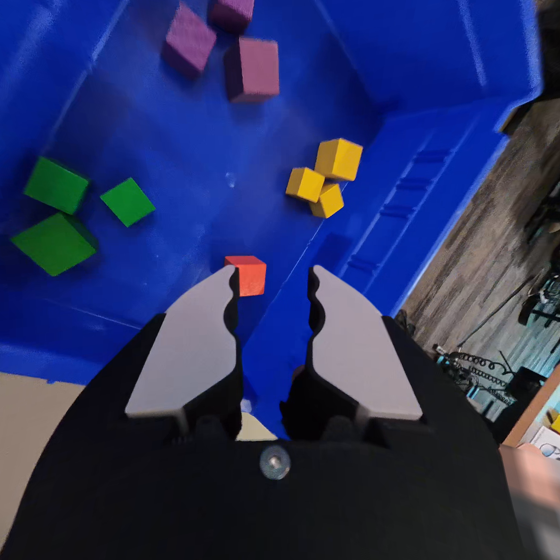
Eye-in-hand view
**Question:** camera to the blue box seen at (399, 63) distance pls
Measure in inches.
**Answer:** Around 7.4 inches

**Question:** Is the camera closer to the point at (258, 86) than to the point at (237, 148)? Answer yes or no.
**Answer:** Yes

**Question:** Please report the distance between the lens and the red cube seen at (251, 278). Measure in inches.
**Answer:** Around 7.6 inches

**Question:** From the camera's point of view, is the point at (270, 290) or the point at (73, 307) farther away?
**Answer:** The point at (270, 290)

**Question:** What's the camera's distance to the point at (121, 241) in inches?
**Answer:** Around 6.5 inches

